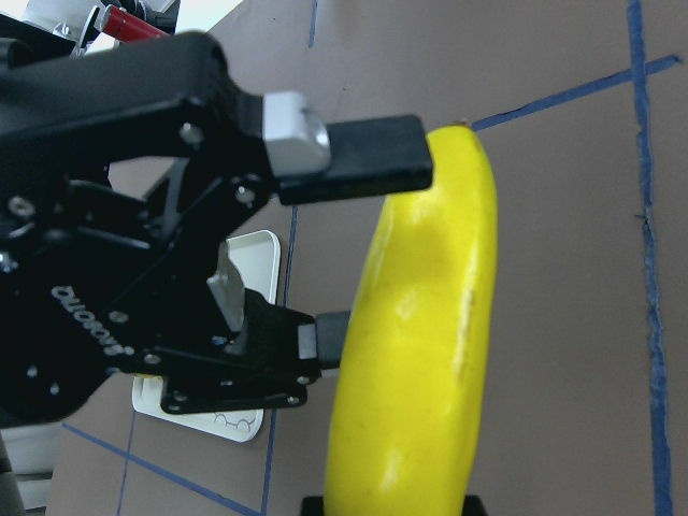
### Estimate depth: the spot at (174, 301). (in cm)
The spot at (174, 301) sits about 16.4 cm away.

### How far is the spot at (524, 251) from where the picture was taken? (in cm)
Roughly 39.7 cm from the viewpoint.

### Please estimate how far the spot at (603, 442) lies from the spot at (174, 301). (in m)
approx 0.300 m

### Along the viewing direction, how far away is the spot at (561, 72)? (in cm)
Roughly 40.5 cm.

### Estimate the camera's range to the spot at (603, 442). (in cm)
Looks like 32.8 cm.

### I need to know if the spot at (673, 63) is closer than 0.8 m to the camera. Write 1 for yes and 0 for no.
1

